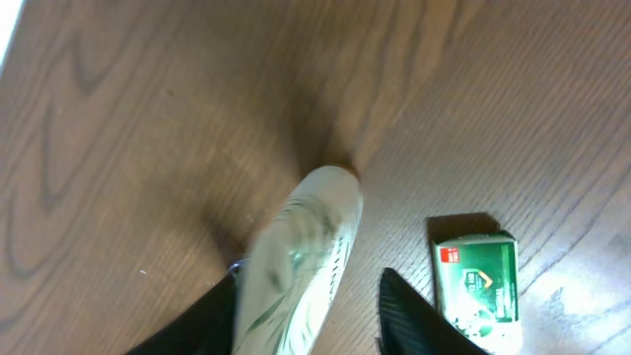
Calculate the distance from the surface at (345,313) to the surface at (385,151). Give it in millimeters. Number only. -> 151
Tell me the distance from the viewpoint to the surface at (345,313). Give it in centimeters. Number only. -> 29.1
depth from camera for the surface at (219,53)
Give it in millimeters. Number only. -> 272
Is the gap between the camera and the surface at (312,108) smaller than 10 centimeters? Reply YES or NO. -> NO
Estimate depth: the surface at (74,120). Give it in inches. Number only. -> 12.3
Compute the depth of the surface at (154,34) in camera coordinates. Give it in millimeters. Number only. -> 280
